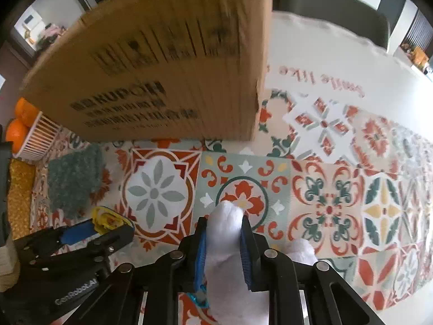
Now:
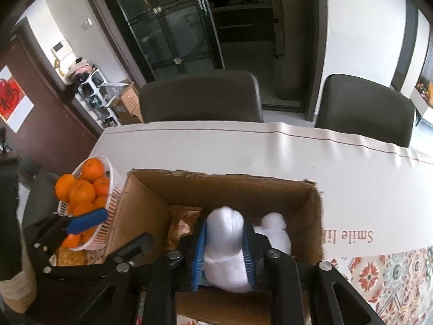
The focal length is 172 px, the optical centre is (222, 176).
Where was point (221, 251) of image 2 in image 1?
moved
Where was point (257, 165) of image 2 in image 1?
hidden
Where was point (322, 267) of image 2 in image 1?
on the gripper
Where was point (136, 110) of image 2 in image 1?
hidden
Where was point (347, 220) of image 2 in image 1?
[323, 68]
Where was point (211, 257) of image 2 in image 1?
moved
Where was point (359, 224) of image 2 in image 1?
[341, 75]
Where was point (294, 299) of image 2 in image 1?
on the gripper
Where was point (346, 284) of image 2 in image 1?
on the gripper
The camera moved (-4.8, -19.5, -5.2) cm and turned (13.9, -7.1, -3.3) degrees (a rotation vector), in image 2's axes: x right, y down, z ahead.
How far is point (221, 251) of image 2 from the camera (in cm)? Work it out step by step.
Match in image 1: it moved, so can't triangulate
Depth by eye: about 10.9 cm
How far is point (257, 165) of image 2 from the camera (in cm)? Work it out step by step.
Match in image 1: hidden, so can't triangulate
Depth by eye: about 35.6 cm
